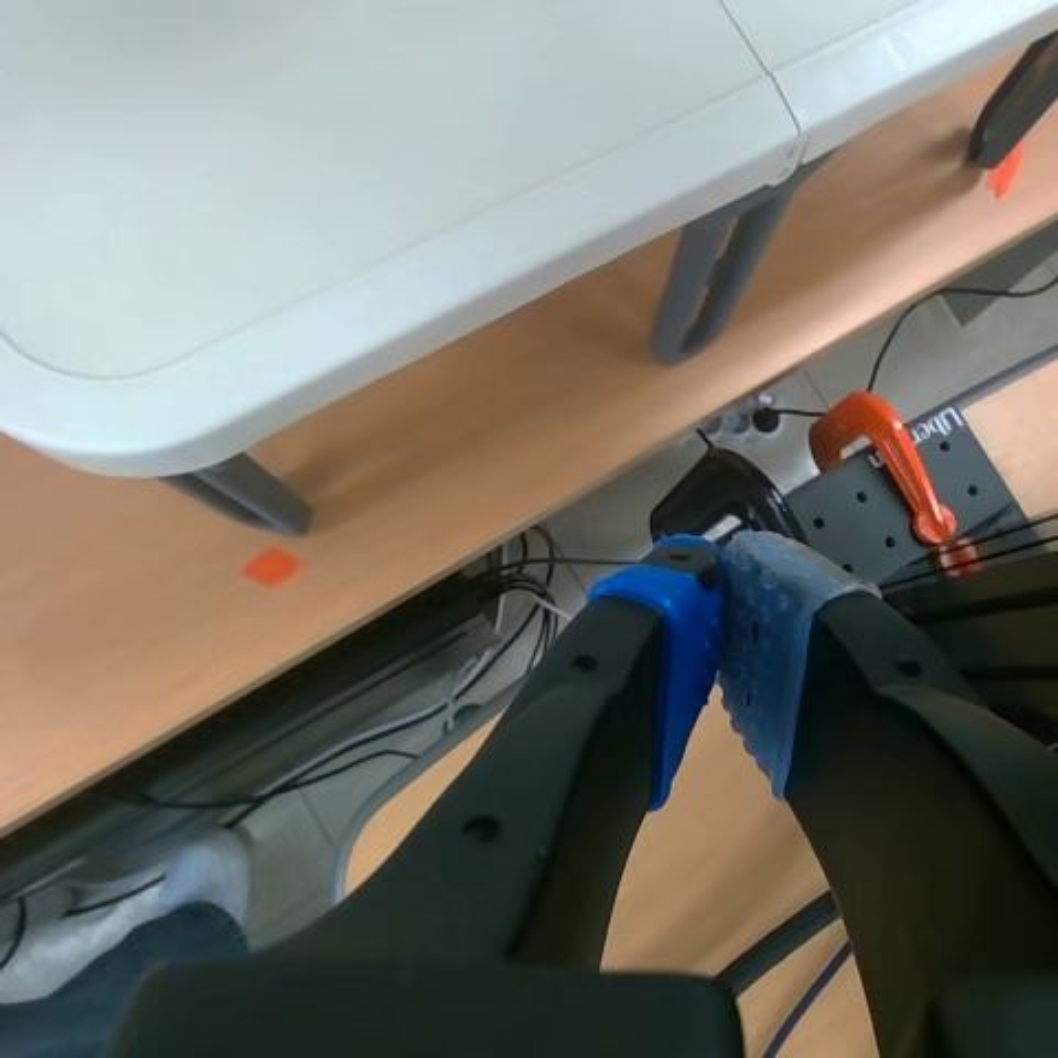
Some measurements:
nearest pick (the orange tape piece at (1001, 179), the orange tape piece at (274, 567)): The orange tape piece at (274, 567)
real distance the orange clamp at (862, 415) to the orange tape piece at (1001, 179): 0.209 m
